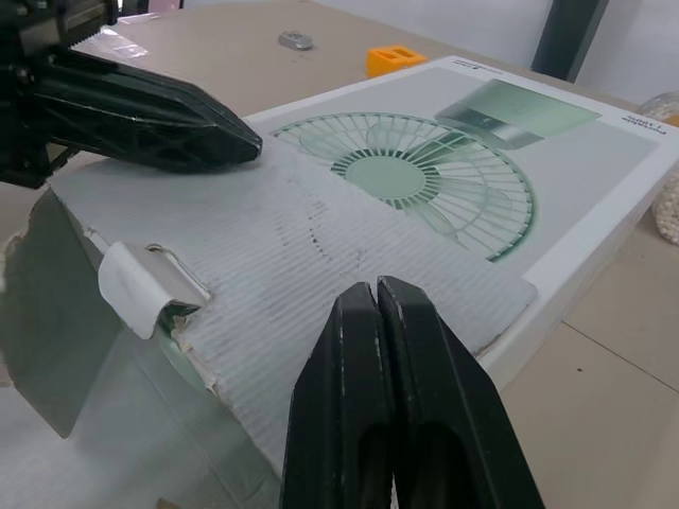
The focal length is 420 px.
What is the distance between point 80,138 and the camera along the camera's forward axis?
135 mm

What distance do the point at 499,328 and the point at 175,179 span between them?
114 millimetres

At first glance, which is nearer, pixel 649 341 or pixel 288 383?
pixel 288 383

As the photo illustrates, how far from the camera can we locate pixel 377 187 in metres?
0.151

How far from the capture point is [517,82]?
9.25 inches

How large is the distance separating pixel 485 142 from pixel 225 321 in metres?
0.138

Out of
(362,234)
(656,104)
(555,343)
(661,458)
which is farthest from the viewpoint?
(656,104)

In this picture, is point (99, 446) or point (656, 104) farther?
point (656, 104)

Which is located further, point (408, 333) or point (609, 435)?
point (609, 435)

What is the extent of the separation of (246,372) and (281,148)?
10.1 cm

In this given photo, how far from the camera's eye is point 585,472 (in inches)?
6.17

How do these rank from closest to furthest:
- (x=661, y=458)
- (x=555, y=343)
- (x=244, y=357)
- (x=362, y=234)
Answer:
(x=244, y=357)
(x=362, y=234)
(x=661, y=458)
(x=555, y=343)

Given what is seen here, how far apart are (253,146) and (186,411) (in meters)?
0.105

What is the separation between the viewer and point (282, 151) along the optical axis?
16.4 centimetres

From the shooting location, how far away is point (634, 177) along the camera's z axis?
166 mm

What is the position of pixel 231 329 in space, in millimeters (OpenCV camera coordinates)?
(-26, 17, 100)

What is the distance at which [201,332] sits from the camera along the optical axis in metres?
0.098

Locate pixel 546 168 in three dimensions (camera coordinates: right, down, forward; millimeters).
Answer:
(84, -37, 167)

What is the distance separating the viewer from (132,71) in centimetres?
13.7

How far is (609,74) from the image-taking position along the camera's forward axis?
576 mm

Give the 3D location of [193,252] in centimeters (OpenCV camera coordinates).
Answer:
(-4.2, -0.2, 11.9)

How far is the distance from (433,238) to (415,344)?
6.7cm

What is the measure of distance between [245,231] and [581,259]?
0.341 ft
